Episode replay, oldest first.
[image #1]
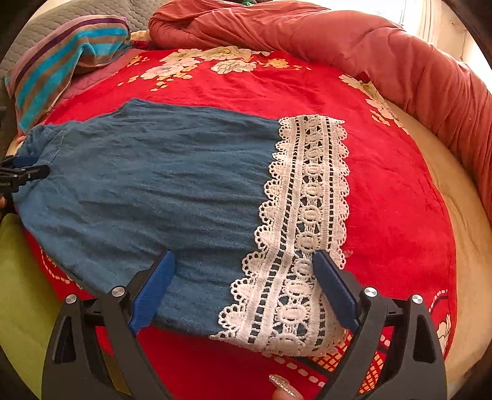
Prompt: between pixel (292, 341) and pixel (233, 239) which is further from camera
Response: Pixel (233, 239).

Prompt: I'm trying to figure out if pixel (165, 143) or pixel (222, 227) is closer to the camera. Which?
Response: Pixel (222, 227).

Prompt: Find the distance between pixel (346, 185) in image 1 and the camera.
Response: 12.8 centimetres.

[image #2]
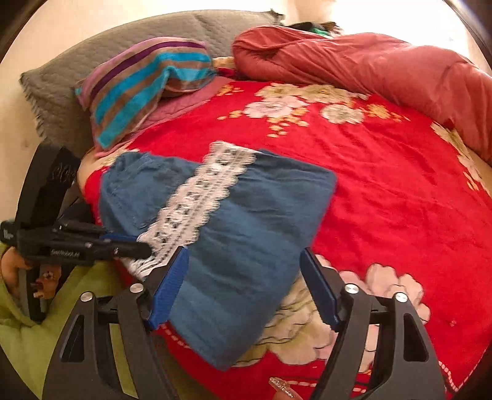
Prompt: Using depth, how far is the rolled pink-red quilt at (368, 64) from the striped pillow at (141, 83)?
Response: 74.3 centimetres.

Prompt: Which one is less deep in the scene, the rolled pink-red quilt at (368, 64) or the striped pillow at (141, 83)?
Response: The rolled pink-red quilt.

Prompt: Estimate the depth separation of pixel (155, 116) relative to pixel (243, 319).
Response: 46.5 centimetres.

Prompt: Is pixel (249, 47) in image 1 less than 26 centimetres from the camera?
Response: No.

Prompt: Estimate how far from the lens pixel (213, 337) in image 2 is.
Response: 11.3 centimetres.

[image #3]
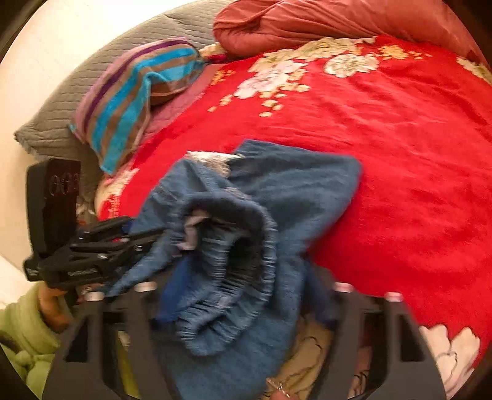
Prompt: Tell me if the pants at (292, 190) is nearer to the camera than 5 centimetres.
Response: No.

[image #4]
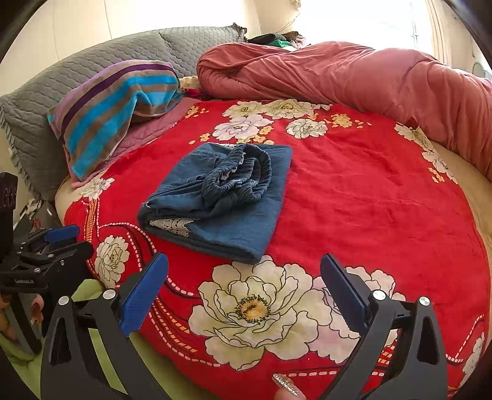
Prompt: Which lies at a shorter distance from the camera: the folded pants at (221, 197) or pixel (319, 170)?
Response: The folded pants at (221, 197).

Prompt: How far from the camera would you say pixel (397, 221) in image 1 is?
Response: 12.2 centimetres.

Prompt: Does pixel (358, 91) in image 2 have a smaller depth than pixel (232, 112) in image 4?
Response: Yes.

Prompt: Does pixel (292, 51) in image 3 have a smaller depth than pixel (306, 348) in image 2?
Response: No.

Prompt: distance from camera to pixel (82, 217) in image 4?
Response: 31.1 centimetres.

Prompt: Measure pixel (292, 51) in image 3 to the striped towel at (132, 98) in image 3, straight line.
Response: 50.3 centimetres.

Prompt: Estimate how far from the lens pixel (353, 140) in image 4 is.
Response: 36.2 centimetres.

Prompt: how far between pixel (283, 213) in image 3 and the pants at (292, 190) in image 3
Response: 1.6 centimetres.

